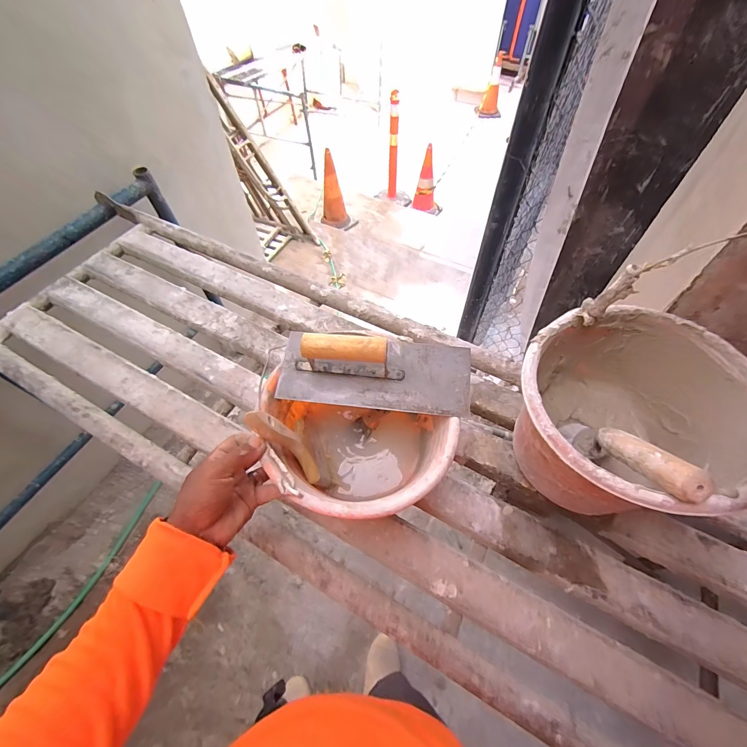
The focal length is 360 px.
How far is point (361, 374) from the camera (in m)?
0.41
